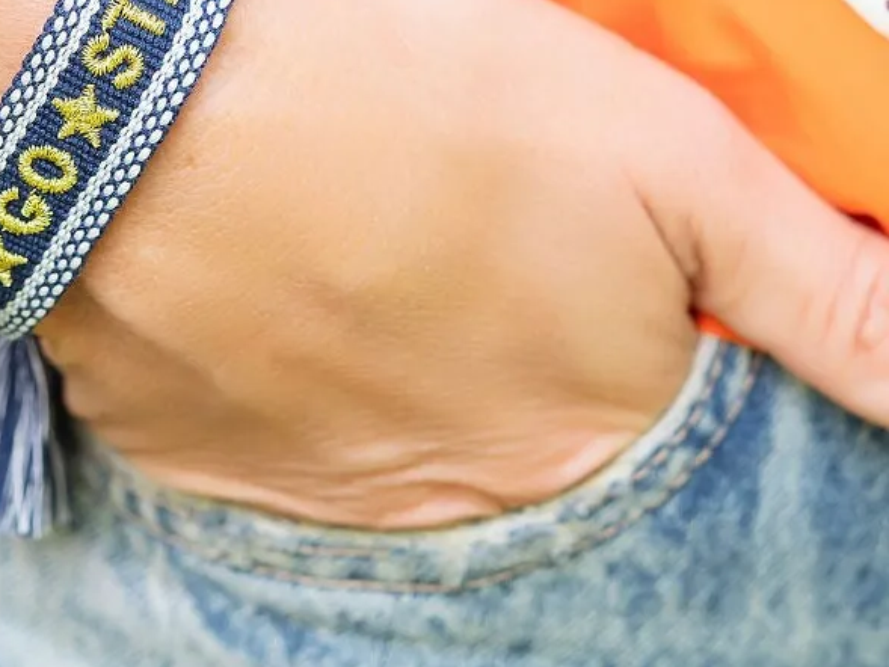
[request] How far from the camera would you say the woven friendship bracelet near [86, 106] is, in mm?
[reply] About 397 millimetres
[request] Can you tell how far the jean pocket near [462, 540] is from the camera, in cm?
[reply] About 43.0 centimetres
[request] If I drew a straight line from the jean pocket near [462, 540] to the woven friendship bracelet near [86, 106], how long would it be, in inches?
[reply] About 3.2 inches
